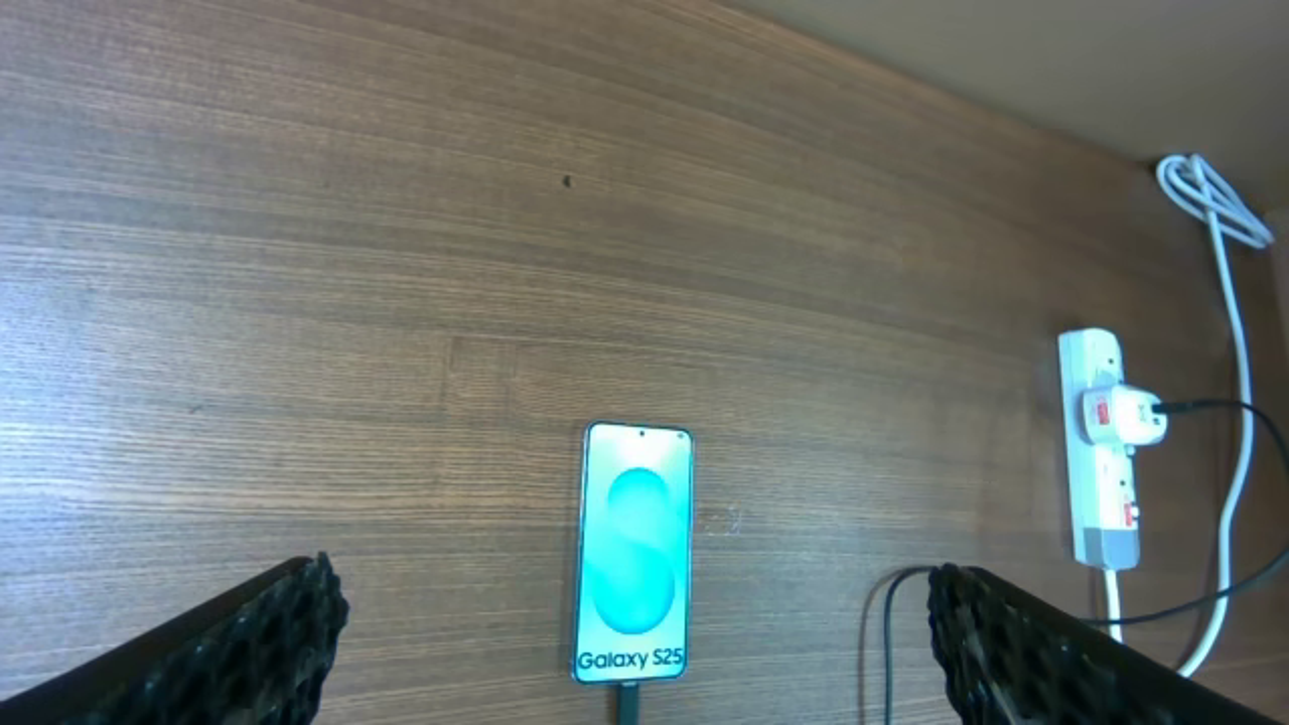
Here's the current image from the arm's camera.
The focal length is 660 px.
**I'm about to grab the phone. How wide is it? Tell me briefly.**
For the phone, the width is 6.7 cm.

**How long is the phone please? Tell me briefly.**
The longest side of the phone is approximately 14.2 cm.

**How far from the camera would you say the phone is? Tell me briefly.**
The phone is at a depth of 38.9 cm.

